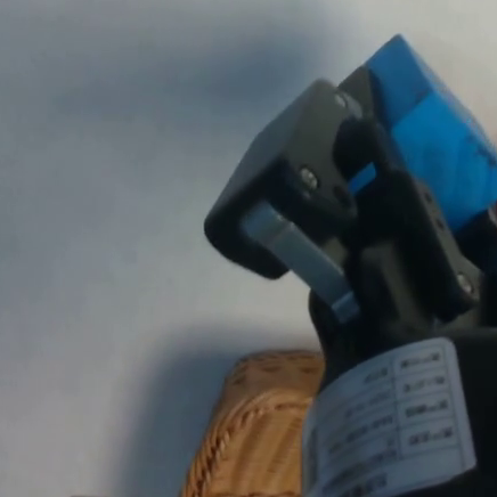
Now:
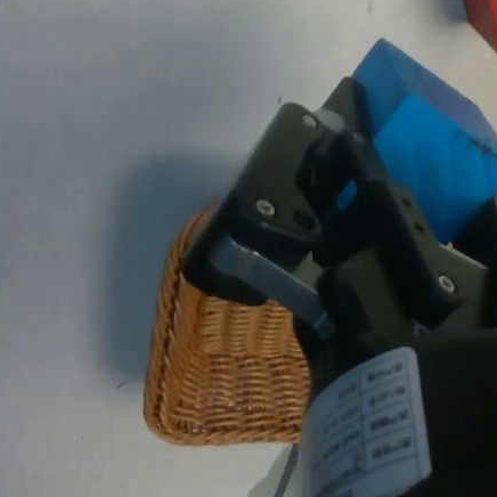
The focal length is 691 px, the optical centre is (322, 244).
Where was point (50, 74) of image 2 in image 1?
[104, 260]
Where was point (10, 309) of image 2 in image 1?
[27, 455]
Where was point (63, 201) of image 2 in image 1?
[96, 363]
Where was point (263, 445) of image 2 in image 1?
out of view
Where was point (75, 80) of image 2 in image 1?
[128, 264]
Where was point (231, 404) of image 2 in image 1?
out of view
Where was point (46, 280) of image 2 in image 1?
[66, 430]
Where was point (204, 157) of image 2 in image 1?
[239, 325]
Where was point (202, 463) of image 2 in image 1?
out of view
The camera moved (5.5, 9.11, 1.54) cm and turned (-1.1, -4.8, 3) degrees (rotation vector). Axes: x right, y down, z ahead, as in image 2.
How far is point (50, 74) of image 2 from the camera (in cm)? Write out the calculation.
In image 1: (104, 260)
Lens distortion: small
Without the rotation = (104, 260) rotated by (1.1, 4.8, -3) degrees = (167, 256)
Disparity in y = 256 − 74 = 182 px
Pixels from centre = 256 − 244 = 12 px
Depth = (focal length × move down − pixels from centre × move ahead) / disparity = (691 × 9.11 − 12 × 1.54) / 182 = (6295.01 − 18.48) / 182 = 6276.53 / 182 = 34.5 cm
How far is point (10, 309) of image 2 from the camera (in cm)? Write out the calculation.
In image 1: (27, 455)
Lens distortion: small
Without the rotation = (27, 455) rotated by (1.1, 4.8, -3) degrees = (105, 447)
Disparity in y = 447 − 309 = 138 px
Pixels from centre = 447 − 244 = 203 px
Depth = (focal length × move down − pixels from centre × move ahead) / disparity = (691 × 9.11 − 203 × 1.54) / 138 = (6295.01 − 312.62) / 138 = 5982.39 / 138 = 43.4 cm
